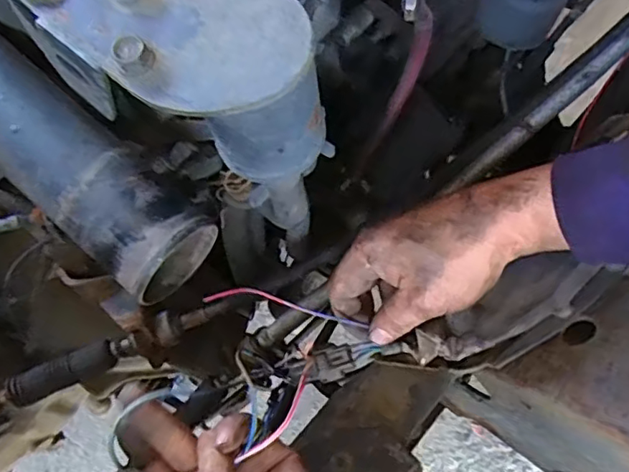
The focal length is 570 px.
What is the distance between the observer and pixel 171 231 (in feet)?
1.058

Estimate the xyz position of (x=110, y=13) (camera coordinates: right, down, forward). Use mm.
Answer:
(-93, -101, 262)

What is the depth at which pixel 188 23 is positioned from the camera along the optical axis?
0.256 meters

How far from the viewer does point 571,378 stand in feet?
1.213

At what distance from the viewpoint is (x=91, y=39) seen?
0.857ft

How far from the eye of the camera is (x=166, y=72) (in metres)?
0.249

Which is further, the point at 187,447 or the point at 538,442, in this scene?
the point at 538,442

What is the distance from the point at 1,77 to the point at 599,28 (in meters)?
1.288

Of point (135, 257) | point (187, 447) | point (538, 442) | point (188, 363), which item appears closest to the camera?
point (135, 257)

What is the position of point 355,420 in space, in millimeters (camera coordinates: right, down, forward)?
(32, 144, 447)

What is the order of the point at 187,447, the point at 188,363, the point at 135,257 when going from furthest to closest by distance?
the point at 188,363 > the point at 187,447 > the point at 135,257

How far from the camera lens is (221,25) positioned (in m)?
0.255

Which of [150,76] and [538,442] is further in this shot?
[538,442]

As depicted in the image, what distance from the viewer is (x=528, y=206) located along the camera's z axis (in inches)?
13.00

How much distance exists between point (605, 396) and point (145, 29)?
1.072ft

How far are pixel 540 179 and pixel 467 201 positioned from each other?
43 mm

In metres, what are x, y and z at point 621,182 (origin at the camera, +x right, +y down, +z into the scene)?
(0.160, -0.028, 0.300)

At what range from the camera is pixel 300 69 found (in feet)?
0.803

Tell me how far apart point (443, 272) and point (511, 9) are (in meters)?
0.162

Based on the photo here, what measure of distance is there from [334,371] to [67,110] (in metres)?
0.247

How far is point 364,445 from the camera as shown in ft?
1.442

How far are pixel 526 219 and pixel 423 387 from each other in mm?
185

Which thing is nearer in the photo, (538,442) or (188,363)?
(538,442)
